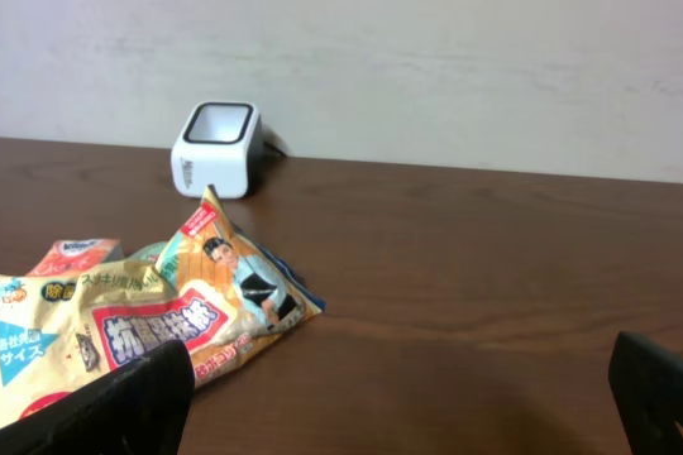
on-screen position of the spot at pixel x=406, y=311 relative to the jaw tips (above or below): Above.
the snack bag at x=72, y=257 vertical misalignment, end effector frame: 94 mm down.
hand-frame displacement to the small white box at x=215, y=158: 204 mm left, 52 mm down, 379 mm forward.
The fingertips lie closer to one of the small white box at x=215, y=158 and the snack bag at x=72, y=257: the snack bag.
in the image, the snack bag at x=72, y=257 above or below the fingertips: Above.
